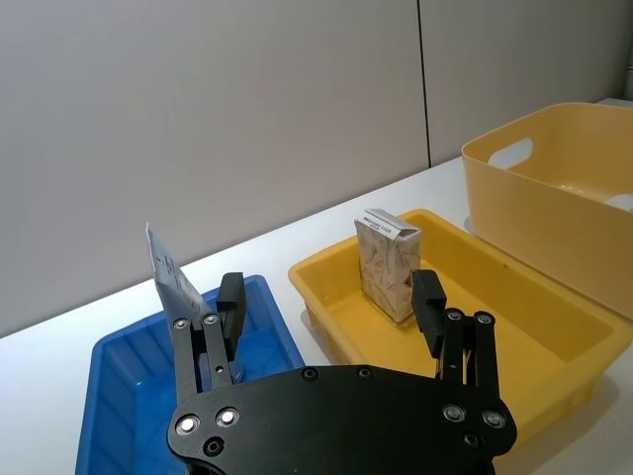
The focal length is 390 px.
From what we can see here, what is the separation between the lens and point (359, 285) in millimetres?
462

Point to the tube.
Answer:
(170, 278)

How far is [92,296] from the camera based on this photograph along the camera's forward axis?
0.543 metres

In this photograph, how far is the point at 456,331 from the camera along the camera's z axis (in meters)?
0.150

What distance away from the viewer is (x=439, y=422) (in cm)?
11.0

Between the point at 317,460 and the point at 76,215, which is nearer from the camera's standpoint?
the point at 317,460

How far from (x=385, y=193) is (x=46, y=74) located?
0.502m

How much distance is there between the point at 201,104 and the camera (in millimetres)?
499

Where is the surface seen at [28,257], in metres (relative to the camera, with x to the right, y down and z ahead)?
(-0.360, 0.024, 0.482)

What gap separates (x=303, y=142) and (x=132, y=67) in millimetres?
249

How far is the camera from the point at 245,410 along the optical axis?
115mm

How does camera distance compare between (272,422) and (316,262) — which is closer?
(272,422)

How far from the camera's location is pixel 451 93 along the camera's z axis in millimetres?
686

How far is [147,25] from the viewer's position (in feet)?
1.425

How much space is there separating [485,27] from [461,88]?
0.332 ft

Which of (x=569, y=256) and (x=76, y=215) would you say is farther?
(x=76, y=215)

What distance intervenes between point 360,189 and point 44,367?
524 millimetres

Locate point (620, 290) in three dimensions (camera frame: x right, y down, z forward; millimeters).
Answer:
(267, 45, 337)
